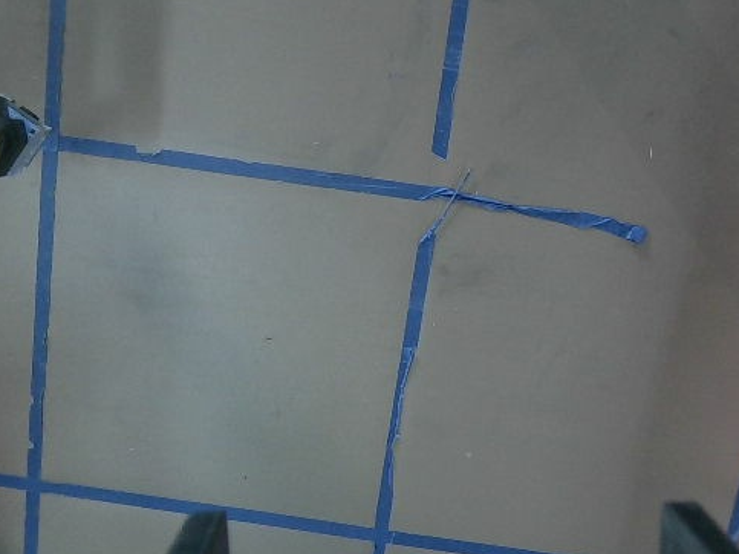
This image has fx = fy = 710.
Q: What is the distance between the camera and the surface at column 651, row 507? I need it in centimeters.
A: Roughly 47.4 centimeters from the viewpoint.
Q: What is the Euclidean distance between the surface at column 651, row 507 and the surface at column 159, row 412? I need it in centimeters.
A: It's about 33.6 centimeters.
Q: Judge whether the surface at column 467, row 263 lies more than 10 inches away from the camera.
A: yes
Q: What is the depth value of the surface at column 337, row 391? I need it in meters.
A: The depth is 0.471 meters.
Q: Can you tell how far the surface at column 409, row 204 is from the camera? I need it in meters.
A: Close to 0.443 meters.
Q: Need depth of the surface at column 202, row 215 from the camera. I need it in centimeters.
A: The camera is 45.2 centimeters from the surface at column 202, row 215.
